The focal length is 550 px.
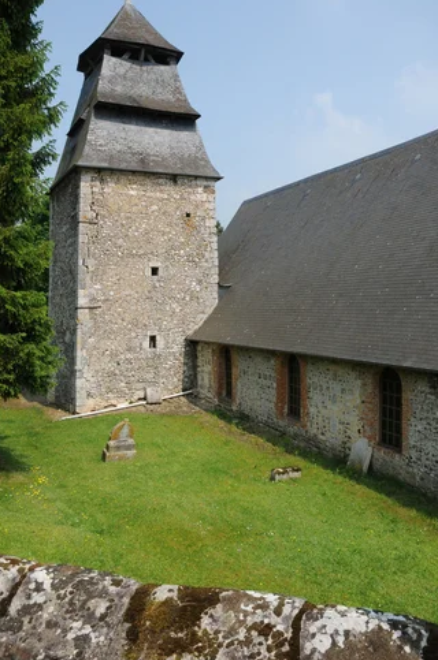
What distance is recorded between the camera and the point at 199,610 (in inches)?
107

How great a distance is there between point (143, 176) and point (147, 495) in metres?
11.9

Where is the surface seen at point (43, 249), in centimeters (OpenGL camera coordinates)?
(-319, 147, -993)

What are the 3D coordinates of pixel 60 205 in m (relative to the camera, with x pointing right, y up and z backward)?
(-5.84, 4.61, -20.17)

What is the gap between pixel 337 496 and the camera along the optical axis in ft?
32.3

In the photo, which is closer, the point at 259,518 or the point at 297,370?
the point at 259,518

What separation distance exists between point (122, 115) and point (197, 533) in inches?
595

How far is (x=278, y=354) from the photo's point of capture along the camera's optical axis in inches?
551

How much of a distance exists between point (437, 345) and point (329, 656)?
7891 millimetres

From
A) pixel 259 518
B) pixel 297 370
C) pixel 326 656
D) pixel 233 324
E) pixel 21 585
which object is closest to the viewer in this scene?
pixel 326 656

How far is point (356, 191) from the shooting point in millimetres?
15668

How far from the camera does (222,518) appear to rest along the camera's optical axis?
8.77 meters

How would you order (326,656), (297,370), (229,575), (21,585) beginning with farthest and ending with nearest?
(297,370)
(229,575)
(21,585)
(326,656)

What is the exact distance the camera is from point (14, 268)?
9.75m

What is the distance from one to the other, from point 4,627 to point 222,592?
1079 mm

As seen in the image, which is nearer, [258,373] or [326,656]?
[326,656]

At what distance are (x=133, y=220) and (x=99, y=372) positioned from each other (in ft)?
16.9

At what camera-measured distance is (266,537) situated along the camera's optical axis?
8049mm

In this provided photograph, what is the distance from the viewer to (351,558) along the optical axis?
7406 millimetres

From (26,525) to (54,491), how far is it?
1963 mm

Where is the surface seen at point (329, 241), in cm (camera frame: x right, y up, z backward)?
(304, 246, -1496)

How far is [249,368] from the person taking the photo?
15.6m

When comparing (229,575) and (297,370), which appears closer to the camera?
(229,575)
